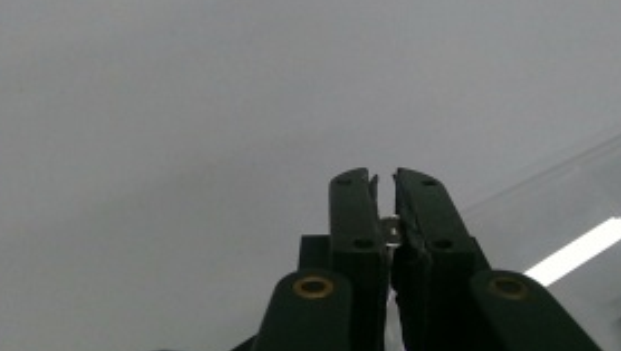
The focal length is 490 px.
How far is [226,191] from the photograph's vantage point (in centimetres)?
15.5

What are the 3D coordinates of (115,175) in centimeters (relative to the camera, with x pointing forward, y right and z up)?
(15.7, -6.2, 0.0)

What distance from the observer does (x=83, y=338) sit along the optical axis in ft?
0.449

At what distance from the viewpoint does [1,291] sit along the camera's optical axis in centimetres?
14.2

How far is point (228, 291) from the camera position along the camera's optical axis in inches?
5.61

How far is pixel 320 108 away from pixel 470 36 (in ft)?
0.213

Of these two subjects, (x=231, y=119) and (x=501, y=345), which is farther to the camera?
(x=231, y=119)

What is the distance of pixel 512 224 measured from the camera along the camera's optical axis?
15.1cm

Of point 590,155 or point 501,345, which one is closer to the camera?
point 501,345

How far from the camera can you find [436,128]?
16.4 centimetres

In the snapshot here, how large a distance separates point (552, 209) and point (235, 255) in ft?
0.336

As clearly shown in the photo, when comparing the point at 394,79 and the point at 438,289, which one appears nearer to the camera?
the point at 438,289

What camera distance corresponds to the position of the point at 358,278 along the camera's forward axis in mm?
81

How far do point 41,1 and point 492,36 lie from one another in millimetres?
169

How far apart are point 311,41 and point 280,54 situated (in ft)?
0.042

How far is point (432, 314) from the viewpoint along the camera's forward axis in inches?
3.06

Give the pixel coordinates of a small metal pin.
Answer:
(392, 231)

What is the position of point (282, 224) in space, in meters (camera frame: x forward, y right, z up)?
(0.151, -0.008, -0.015)
